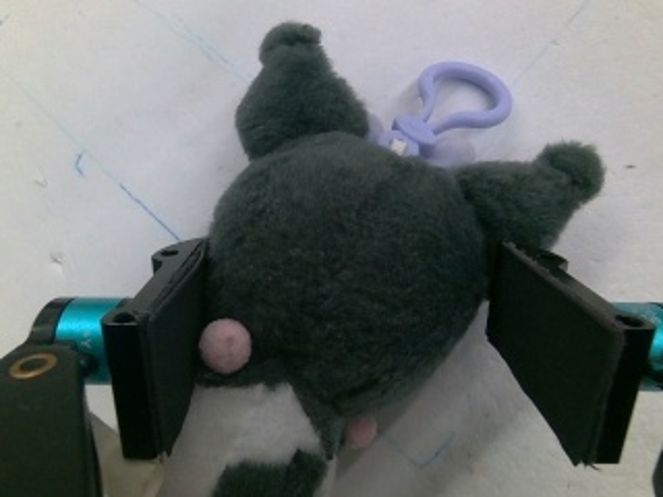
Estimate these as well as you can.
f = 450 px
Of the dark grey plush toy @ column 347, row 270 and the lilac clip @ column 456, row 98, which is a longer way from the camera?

lilac clip

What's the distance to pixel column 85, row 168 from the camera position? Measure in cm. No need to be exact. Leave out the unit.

15

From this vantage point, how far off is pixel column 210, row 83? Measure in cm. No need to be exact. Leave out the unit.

15

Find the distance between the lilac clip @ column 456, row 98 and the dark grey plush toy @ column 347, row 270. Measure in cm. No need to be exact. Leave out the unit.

8

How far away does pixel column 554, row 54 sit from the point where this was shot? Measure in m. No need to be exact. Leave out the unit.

0.14

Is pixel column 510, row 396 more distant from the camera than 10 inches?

no

